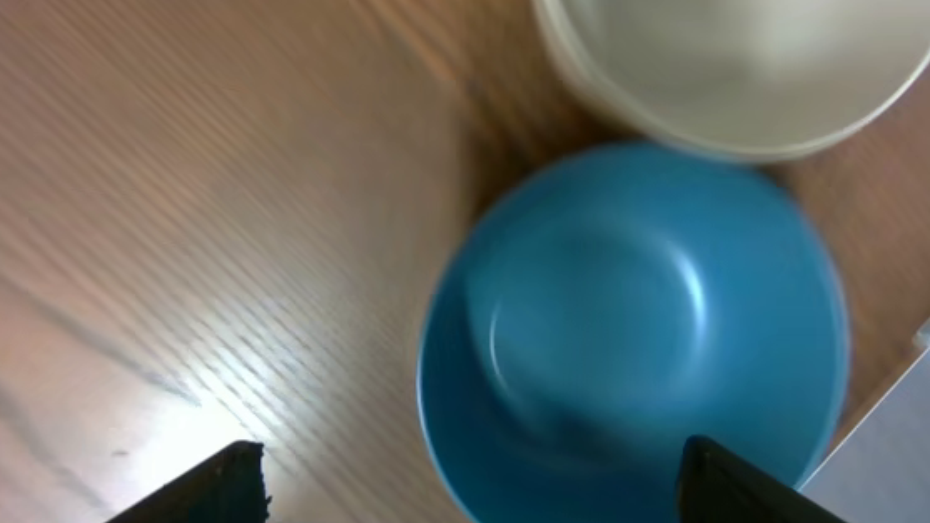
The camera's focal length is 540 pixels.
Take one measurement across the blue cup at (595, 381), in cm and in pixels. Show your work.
Physical span ≈ 16.3 cm
Opposite edges: (448, 487), (810, 227)
Apparent span = sqrt((810 - 448)^2 + (487 - 227)^2) = 446 px
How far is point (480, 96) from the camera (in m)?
0.243
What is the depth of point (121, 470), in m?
0.243
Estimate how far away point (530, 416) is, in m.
0.262
